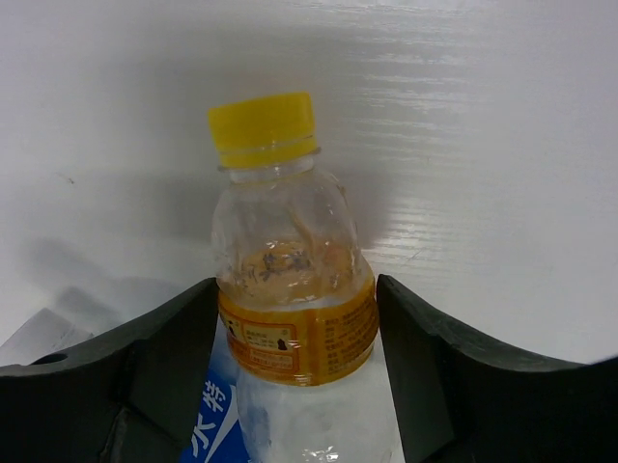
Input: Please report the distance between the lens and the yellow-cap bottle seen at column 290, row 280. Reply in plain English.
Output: Its depth is about 11.7 cm.
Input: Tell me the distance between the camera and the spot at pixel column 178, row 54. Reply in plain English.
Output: The camera is 12.8 cm from the spot at pixel column 178, row 54.
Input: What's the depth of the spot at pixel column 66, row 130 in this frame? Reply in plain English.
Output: Approximately 14.0 cm.
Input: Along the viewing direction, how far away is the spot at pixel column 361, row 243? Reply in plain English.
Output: I'd estimate 16.3 cm.
